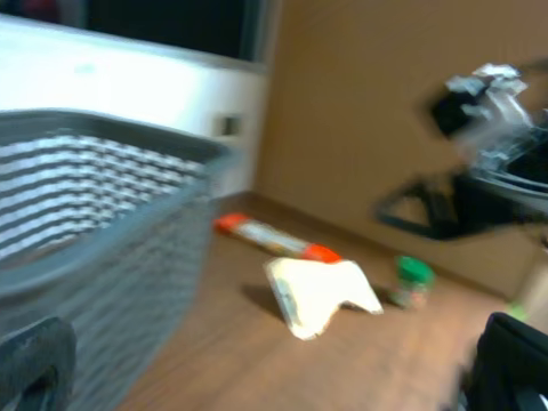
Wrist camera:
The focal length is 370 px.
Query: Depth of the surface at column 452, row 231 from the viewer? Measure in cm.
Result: roughly 31.7 centimetres
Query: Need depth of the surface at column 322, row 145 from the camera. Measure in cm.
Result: roughly 107.2 centimetres
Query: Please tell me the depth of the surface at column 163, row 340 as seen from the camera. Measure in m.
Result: roughly 0.517 metres
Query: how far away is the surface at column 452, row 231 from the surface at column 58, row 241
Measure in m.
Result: roughly 0.570 metres
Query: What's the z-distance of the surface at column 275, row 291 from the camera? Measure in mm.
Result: roughly 716 millimetres
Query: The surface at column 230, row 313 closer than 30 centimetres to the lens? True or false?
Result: false
